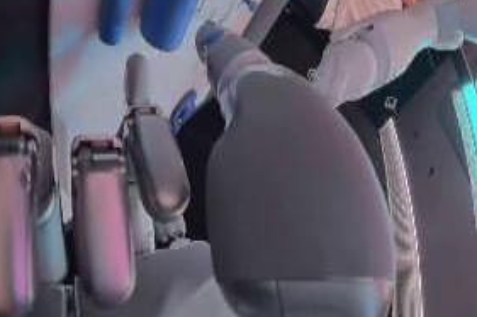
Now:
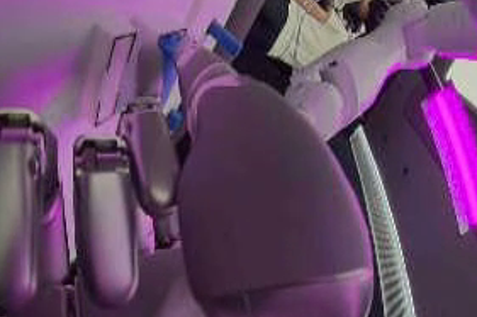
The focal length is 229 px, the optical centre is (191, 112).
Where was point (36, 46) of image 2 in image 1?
out of view
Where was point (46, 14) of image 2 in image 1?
out of view
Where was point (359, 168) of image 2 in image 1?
[385, 160]
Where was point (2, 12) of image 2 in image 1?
out of view
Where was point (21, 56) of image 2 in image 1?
out of view
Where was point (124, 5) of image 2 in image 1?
out of view
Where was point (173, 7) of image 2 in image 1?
out of view
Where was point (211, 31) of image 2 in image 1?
out of view
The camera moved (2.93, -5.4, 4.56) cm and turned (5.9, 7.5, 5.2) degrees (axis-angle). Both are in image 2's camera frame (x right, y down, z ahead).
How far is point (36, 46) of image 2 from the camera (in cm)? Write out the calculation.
Match in image 1: out of view, so can't triangulate
Depth by eye ≈ 8.5 cm
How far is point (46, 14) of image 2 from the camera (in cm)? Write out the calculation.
Match in image 1: out of view, so can't triangulate
Depth by eye ≈ 8.1 cm
